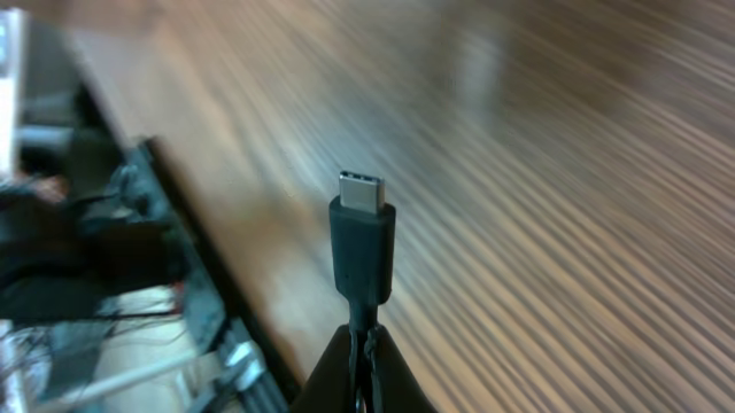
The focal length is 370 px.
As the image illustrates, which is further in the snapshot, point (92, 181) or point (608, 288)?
point (92, 181)

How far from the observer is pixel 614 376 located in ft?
0.495

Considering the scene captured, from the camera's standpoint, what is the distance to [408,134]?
0.673 ft

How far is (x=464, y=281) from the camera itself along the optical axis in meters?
0.190

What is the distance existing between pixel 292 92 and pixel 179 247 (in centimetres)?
18.0

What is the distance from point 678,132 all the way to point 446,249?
0.349 feet

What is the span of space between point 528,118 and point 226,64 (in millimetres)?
253

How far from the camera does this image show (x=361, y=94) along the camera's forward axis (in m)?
0.224

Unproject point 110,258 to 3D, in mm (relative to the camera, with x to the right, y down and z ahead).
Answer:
(-199, 42, 290)

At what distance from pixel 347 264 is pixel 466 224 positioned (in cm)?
11.5

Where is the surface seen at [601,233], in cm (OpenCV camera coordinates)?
(9.7, 1.1, 15.1)

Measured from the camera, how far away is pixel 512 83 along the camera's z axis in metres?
0.168

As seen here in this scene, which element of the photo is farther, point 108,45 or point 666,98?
point 108,45

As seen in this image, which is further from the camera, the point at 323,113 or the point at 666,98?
the point at 323,113

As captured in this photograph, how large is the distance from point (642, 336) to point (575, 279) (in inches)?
1.20

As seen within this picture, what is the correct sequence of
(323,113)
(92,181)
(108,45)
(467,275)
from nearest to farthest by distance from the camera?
(467,275) → (323,113) → (108,45) → (92,181)

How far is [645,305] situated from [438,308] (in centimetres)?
9.2

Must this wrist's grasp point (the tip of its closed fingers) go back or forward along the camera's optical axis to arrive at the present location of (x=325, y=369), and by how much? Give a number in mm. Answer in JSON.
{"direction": "back", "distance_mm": 27}

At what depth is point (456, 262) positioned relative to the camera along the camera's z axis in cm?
19.2

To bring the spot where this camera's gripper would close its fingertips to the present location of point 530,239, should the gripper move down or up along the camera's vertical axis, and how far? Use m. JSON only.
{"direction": "up", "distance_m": 0.020}

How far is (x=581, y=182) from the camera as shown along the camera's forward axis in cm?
15.4

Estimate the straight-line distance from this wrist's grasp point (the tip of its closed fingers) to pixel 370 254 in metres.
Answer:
0.026

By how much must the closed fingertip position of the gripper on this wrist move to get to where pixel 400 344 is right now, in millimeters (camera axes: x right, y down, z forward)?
(22, 47, 124)

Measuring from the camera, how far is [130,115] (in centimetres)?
45.5

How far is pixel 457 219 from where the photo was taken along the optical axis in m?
0.190

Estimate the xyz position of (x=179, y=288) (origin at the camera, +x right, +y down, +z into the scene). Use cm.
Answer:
(-16.3, 7.4, 32.9)

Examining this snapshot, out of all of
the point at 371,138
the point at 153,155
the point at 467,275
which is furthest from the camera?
the point at 153,155
